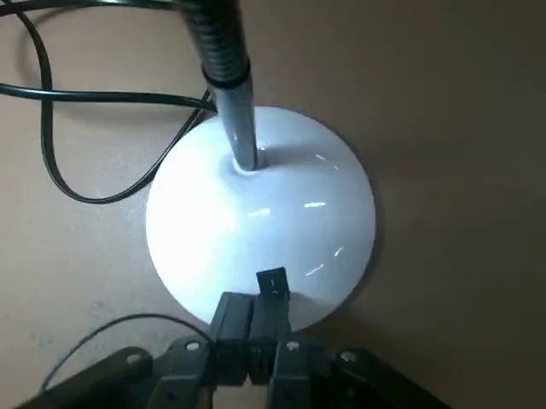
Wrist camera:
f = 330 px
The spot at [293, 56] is 0.0 cm above the table.
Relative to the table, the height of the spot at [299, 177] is 1.6 cm.
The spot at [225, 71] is 13.9 cm above the table.
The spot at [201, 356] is 11.0 cm above the table.
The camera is 20.8 cm above the table.
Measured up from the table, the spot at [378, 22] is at 0.0 cm.
